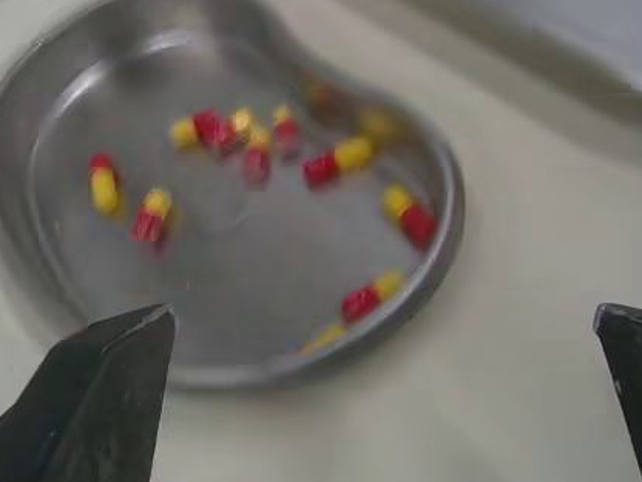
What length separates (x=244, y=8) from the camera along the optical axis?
222mm

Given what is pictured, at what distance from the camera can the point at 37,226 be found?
0.666ft

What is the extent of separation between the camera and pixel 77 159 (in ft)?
0.714

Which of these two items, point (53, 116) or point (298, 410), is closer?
point (298, 410)

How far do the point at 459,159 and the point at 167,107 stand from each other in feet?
0.352

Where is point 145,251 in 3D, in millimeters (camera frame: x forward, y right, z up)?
(192, -55, -3)

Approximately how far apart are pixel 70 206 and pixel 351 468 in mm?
128

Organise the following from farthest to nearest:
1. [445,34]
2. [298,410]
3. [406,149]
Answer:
1. [445,34]
2. [406,149]
3. [298,410]

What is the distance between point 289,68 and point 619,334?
0.143 m

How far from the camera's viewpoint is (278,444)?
0.153 metres

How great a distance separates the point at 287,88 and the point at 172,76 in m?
0.052

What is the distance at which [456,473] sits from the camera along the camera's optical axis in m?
0.143

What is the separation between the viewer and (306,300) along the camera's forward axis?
17.2cm

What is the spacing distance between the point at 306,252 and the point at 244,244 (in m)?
0.020

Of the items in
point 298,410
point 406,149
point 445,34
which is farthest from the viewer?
point 445,34

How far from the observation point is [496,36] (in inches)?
8.61

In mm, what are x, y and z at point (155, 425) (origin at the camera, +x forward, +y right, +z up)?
(90, -25, -27)

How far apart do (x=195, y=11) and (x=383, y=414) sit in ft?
0.554

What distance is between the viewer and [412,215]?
6.98 inches

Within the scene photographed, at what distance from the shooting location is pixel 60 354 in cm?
7.4

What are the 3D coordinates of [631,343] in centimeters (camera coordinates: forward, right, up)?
(8.9, 4.7, -1.5)

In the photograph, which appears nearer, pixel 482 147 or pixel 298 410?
pixel 298 410

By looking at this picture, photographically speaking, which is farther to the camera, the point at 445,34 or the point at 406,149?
the point at 445,34
